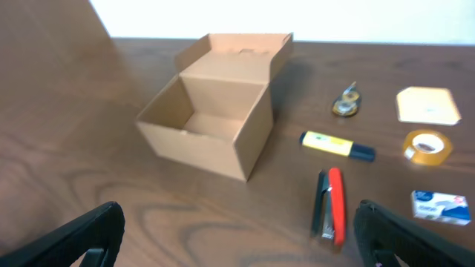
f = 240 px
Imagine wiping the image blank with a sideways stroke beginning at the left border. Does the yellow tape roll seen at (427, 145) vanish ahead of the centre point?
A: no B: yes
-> A
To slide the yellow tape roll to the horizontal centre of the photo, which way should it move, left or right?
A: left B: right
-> A
